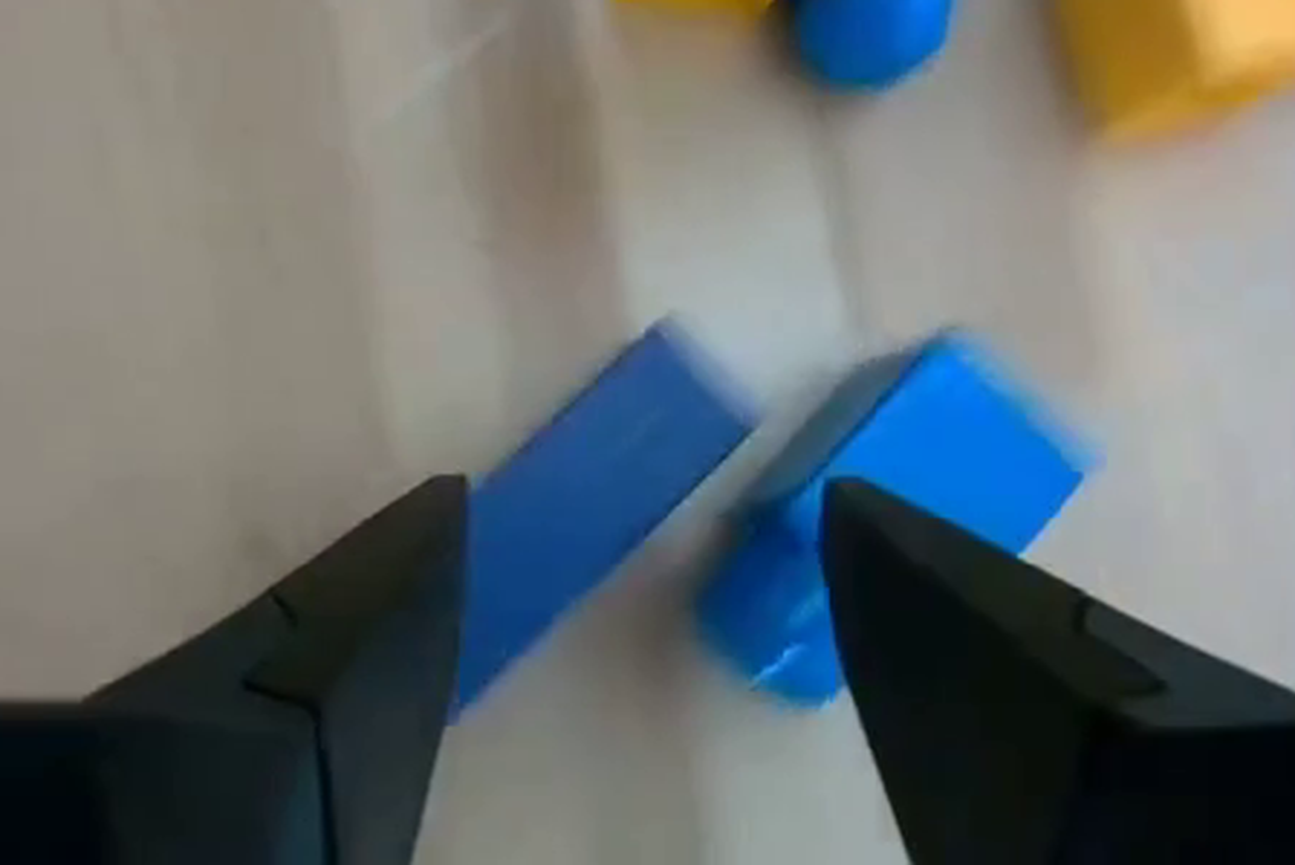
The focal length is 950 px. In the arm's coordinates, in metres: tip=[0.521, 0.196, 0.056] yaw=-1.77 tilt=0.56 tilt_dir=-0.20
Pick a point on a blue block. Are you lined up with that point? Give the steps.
Blue block: pixel (573, 501)
Spot straight below the gripper: (627, 516)
Error right in the image ≈ -0.008 m
Error up in the image ≈ 0.003 m
Image right, in the arm's axes = (cos(yaw), sin(yaw)) = (cos(-1.77), sin(-1.77)) = (-0.198, -0.980)
Image up, in the arm's axes = (-sin(yaw), cos(yaw)) = (0.980, -0.198)
Move = error right × image right + error up × image up = -0.008 × (-0.198, -0.980) + 0.003 × (0.980, -0.198) = (0.005, 0.007) m
Target = tip + move = (0.521, 0.196) + (0.005, 0.007) = (0.526, 0.203) m
Distance to move = √(0.005² + 0.007²) = 0.009 m
Lined up (within 0.02 m)? 0.009 < 0.02, so yes
